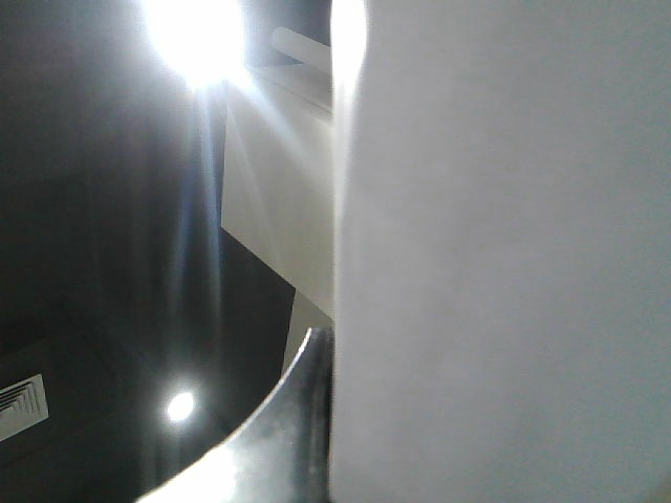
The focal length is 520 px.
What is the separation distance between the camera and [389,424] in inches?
3.01

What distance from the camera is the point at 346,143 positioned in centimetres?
6.7

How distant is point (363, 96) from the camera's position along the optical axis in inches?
2.54

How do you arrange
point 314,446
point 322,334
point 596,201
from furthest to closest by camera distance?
point 322,334 > point 314,446 > point 596,201

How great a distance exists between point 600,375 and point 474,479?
0.025 metres

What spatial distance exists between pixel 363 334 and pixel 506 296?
2.3cm

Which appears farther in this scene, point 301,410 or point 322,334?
point 322,334

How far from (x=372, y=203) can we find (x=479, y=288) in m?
0.017

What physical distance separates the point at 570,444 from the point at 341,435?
1.27 inches

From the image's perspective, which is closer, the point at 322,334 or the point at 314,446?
the point at 314,446

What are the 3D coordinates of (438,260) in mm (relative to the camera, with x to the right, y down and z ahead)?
(13, 3, 64)

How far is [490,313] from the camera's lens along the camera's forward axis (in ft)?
0.209

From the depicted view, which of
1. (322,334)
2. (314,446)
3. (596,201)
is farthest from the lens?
(322,334)

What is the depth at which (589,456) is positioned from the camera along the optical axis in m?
0.064

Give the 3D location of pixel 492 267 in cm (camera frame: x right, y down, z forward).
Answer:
(1.9, 0.4, 6.2)

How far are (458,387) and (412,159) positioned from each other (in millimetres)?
31

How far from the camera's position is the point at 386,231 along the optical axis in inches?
2.66

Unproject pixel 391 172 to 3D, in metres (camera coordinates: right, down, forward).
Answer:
(0.007, -0.008, 0.065)

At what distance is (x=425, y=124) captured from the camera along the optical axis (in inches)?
2.37

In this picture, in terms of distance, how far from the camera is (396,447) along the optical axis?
7.7 centimetres

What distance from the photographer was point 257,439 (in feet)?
0.246

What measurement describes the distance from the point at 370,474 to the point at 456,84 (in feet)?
0.188

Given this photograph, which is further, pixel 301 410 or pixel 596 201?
pixel 301 410
